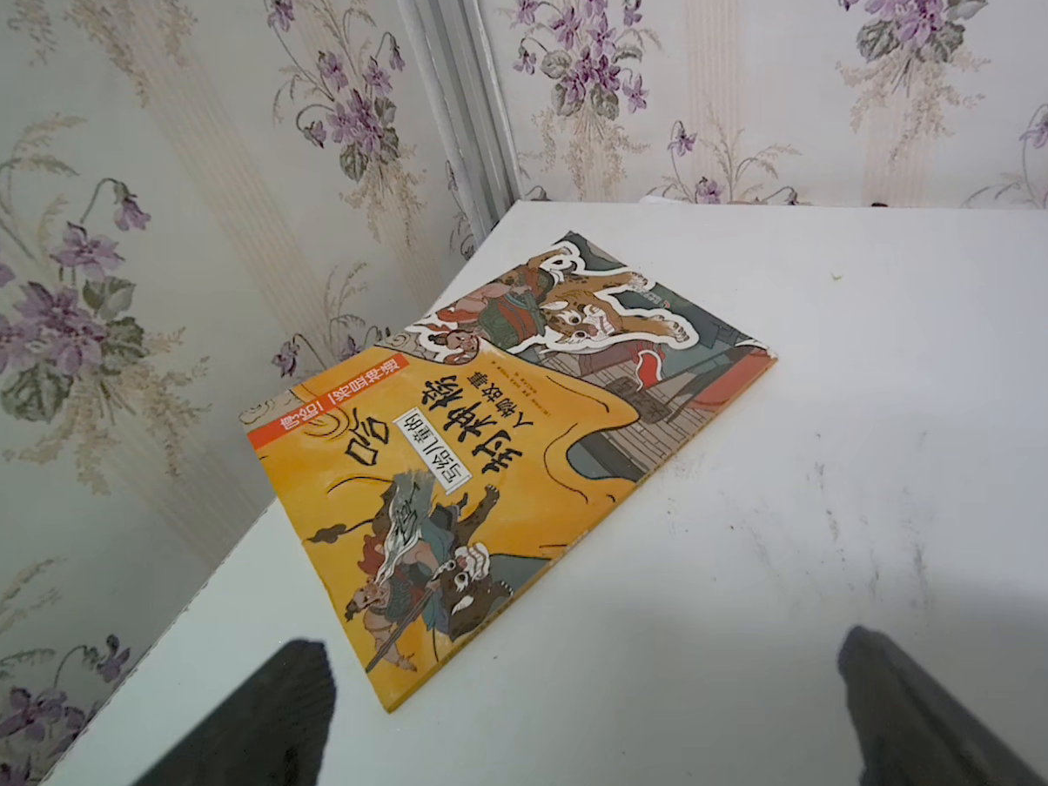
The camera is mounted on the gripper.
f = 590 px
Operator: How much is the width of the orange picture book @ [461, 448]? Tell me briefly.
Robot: Something like 22.8 cm.
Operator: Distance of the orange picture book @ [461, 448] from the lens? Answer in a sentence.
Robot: It's about 28.8 cm away.
